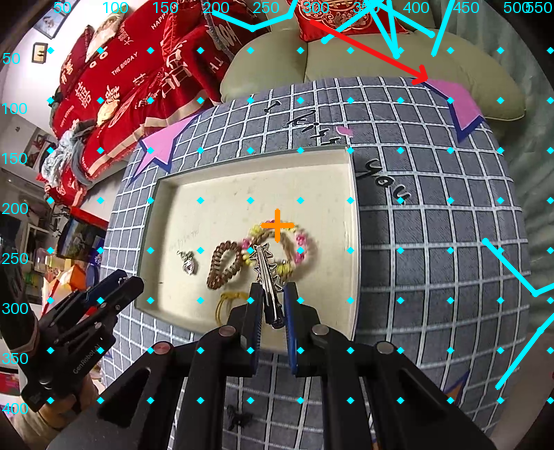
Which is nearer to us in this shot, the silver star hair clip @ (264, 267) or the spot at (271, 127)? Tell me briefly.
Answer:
I'd say the silver star hair clip @ (264, 267).
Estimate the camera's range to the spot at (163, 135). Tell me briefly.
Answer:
Maybe 41.4cm.
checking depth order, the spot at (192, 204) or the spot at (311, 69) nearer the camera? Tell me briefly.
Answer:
The nearer one is the spot at (192, 204).
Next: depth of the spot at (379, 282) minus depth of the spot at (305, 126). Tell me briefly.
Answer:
-7.7cm.
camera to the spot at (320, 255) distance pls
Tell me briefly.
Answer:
About 22.1cm from the camera.
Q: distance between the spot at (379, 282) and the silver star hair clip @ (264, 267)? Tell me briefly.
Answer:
Roughly 12.9cm.
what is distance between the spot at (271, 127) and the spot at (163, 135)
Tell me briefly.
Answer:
29.2cm or so.
